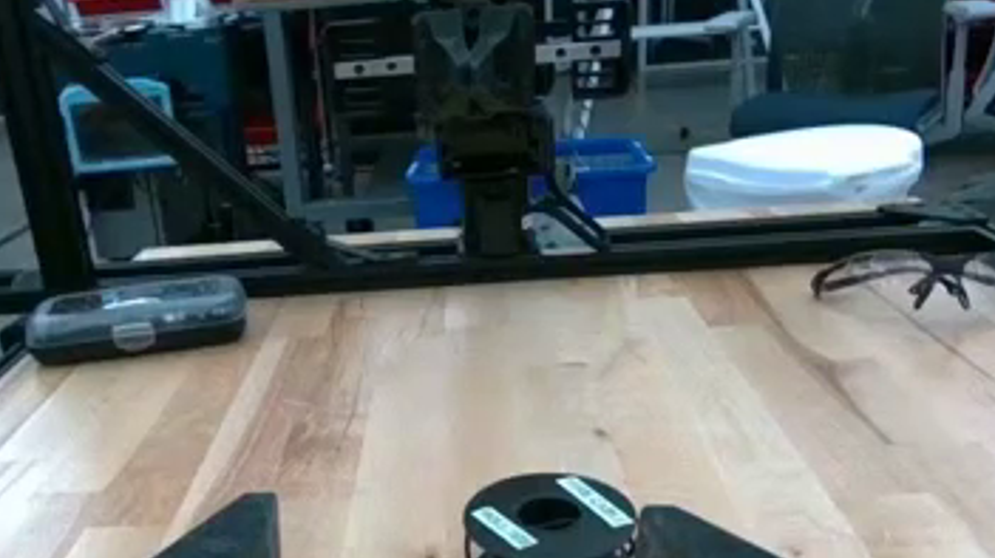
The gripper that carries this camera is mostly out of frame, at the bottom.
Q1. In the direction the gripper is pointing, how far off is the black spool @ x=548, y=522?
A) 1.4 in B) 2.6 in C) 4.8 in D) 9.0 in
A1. D

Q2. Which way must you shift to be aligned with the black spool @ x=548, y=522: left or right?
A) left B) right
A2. B

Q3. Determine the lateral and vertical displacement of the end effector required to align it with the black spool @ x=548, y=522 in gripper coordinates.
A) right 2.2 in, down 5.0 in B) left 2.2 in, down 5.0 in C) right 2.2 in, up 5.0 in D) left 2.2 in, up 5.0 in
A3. A

